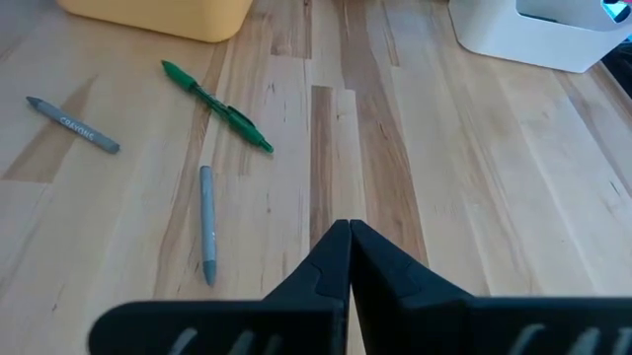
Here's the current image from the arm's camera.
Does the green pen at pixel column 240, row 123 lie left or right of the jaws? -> Left
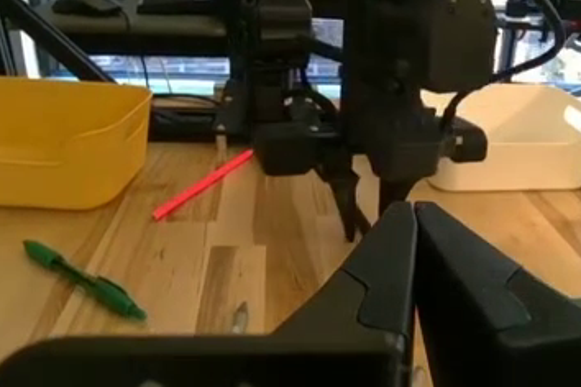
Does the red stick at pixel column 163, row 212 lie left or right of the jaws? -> Left
